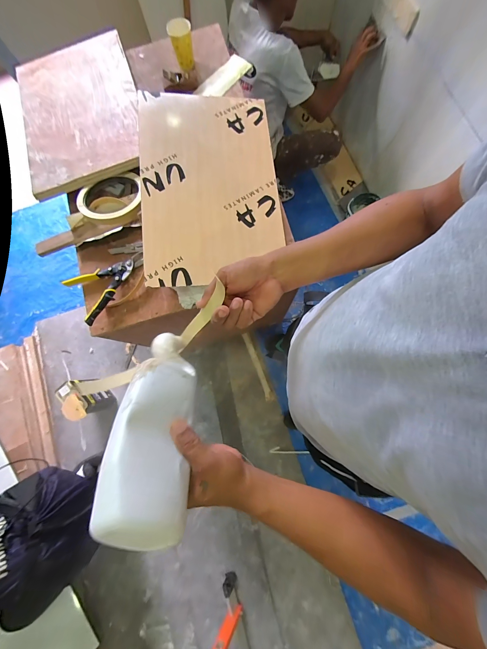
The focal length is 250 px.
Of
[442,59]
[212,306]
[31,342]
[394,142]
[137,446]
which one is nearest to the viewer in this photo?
[137,446]

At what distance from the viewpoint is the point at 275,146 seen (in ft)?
4.595

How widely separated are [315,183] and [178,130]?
3.632 feet

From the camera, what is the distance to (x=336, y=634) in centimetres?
120.7

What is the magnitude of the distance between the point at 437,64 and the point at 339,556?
60.29 inches

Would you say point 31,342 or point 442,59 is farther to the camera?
point 31,342

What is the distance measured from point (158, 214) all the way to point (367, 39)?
132.2 cm

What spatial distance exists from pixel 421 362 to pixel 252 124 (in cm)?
83.3

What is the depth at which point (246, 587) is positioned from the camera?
1.224 meters

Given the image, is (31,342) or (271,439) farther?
(31,342)

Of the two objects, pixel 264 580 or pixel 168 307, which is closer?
pixel 168 307

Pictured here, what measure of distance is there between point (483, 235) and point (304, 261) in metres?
0.202

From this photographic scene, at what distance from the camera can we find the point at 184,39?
762mm

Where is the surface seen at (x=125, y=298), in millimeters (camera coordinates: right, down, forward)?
(-321, -71, 688)

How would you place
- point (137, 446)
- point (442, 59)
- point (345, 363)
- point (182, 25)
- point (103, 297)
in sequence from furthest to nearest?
point (442, 59), point (182, 25), point (103, 297), point (345, 363), point (137, 446)

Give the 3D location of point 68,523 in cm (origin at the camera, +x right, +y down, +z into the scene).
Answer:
(-64.7, 73.7, 93.2)

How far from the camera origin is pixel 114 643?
3.879ft

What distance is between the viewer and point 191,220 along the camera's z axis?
2.131 ft

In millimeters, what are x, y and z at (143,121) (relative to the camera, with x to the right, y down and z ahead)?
(-262, -531, 659)

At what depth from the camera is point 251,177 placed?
70.8cm

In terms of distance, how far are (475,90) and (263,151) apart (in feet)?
2.665

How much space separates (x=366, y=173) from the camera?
149.9 centimetres

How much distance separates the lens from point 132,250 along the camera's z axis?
0.716 metres
